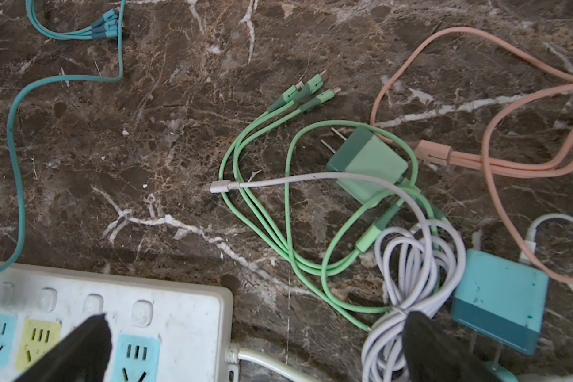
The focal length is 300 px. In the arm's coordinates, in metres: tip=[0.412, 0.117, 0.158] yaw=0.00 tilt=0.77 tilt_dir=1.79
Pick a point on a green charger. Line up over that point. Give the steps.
Green charger: at (368, 168)
Spot straight below the gripper: (291, 283)
Gap right in the image ≈ 0.060 m
Gap up in the image ≈ 0.076 m
Image right, in the arm's axes = (cos(yaw), sin(yaw)) = (cos(0.00), sin(0.00)) = (1.000, 0.000)
Image up, in the arm's axes = (-sin(yaw), cos(yaw)) = (0.000, 1.000)
Move = gap right · image right + gap up · image up = 0.060 · (1.000, 0.000) + 0.076 · (0.000, 1.000) = (0.060, 0.076) m
Target = tip + move = (0.412, 0.117) + (0.060, 0.076) = (0.472, 0.193) m
Length of the move = √(0.060² + 0.076²) = 0.097 m
Lined up before the move (within 0.02 m)? 0.097 ≥ 0.02, so no
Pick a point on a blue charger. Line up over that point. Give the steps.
Blue charger: at (498, 300)
Spot straight below the gripper: (291, 283)
Gap right in the image ≈ 0.126 m
Gap up in the image ≈ -0.005 m
Image right, in the arm's axes = (cos(yaw), sin(yaw)) = (cos(0.00), sin(0.00)) = (1.000, 0.000)
Image up, in the arm's axes = (-sin(yaw), cos(yaw)) = (0.000, 1.000)
Move = gap right · image right + gap up · image up = 0.126 · (1.000, 0.000) + (-0.005) · (0.000, 1.000) = (0.126, -0.005) m
Target = tip + move = (0.412, 0.117) + (0.126, -0.005) = (0.538, 0.112) m
Length of the move = √(0.126² + (-0.005)²) = 0.126 m
Lined up before the move (within 0.02 m)? 0.126 ≥ 0.02, so no
